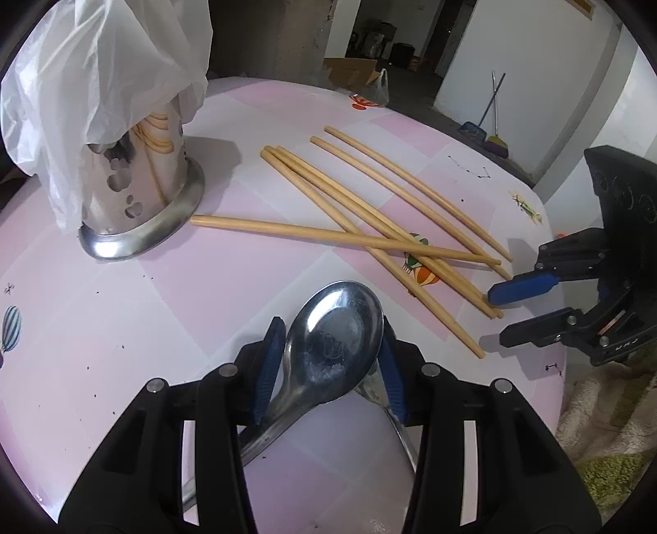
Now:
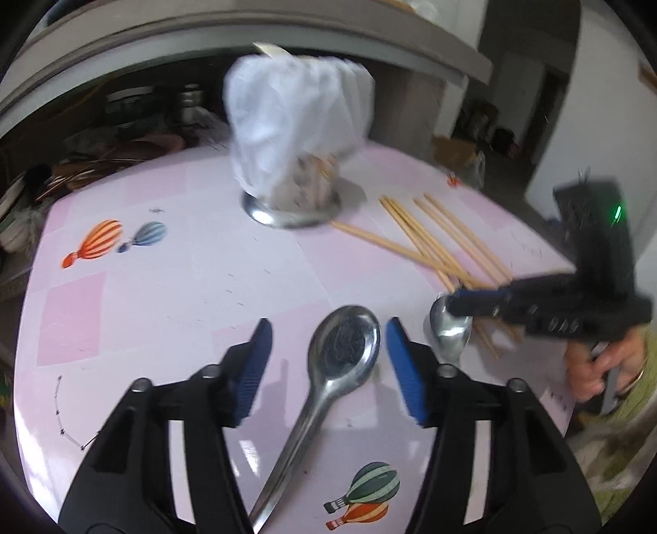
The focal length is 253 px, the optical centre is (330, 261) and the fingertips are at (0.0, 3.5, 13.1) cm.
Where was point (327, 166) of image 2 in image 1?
[155, 136]
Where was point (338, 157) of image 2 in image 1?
[171, 115]
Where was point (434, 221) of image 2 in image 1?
[347, 164]
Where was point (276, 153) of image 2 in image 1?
[58, 164]
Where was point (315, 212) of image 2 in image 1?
[165, 210]
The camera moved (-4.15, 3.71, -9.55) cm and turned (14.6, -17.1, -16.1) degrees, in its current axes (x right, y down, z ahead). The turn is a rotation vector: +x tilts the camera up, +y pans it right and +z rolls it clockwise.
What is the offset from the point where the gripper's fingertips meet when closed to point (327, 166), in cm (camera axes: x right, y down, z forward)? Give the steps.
Same point in image 1: (155, 136)
Lens distortion: too large to triangulate
Estimated depth ≈ 23.7 cm
Right of the camera ≈ -0.3 cm
Down from the camera ≈ -9.3 cm
From the fingertips = (right, down, depth) − fingertips = (-0.3, -9.3, 23.7) − (0.0, 3.5, 13.1) = (-0.3, -12.8, 10.6) cm
Would the fingertips close on that exact spot? no
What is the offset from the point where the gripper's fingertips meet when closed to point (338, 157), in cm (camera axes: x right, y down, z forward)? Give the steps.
Same point in image 1: (171, 115)
Lens distortion: too large to triangulate
Estimated depth ≈ 24.5 cm
Right of the camera ≈ 0.8 cm
Down from the camera ≈ -10.7 cm
From the fingertips = (right, down, depth) − fingertips = (0.8, -10.7, 24.5) − (0.0, 3.5, 13.1) = (0.8, -14.2, 11.4) cm
Would the fingertips close on that exact spot? no
